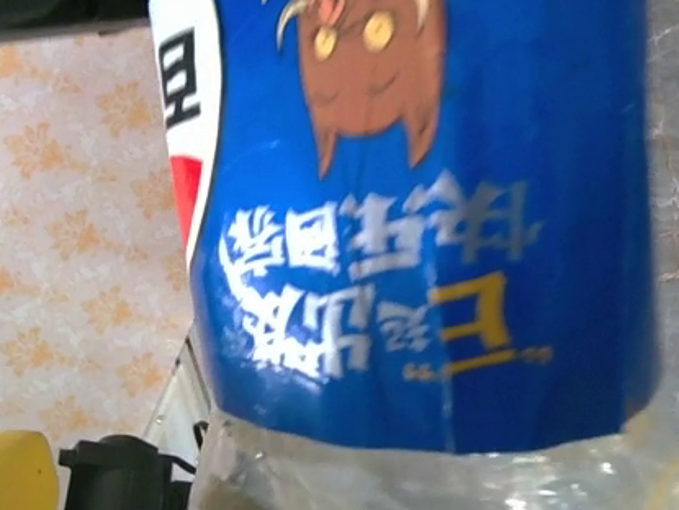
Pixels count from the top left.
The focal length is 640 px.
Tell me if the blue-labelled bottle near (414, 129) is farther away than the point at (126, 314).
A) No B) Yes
A

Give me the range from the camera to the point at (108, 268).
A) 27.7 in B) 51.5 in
A

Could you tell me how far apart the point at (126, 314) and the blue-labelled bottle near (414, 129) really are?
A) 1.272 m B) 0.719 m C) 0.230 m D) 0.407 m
B

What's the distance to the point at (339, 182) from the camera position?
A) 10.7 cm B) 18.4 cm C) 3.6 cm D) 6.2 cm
D

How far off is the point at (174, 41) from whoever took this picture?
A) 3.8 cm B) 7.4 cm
B

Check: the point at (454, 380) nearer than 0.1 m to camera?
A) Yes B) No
A

